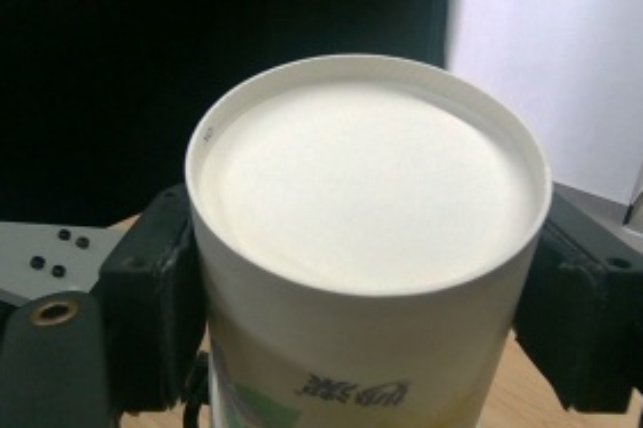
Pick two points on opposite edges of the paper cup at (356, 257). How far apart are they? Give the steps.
Actual size ~ 4.6 cm
Opposite edges: (202, 257), (529, 257)
Size in pixels = 529 - 202 = 327 px
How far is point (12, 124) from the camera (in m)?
1.087
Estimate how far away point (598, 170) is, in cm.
165.8
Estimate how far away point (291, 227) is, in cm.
7.2
